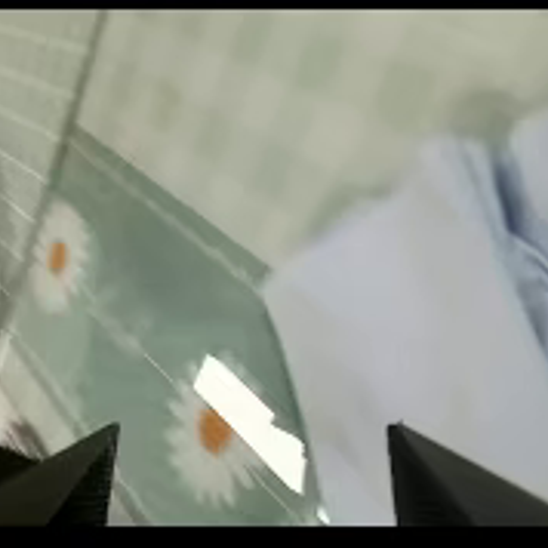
The estimated depth of the surface at (534, 312) from the camera is 34.0 centimeters.
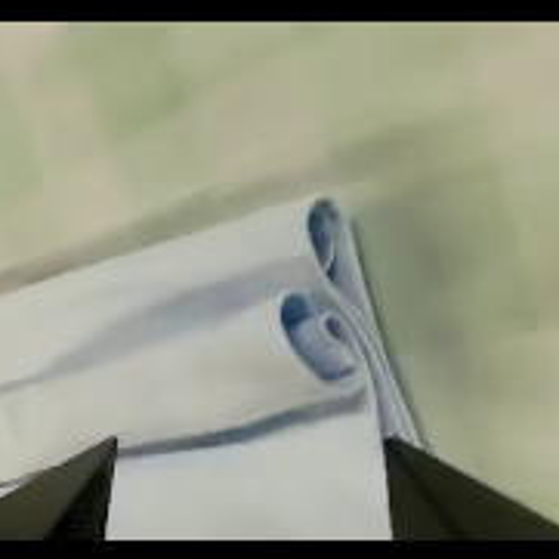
The estimated depth of the surface at (421, 449) from the camera is 19.6 centimeters.
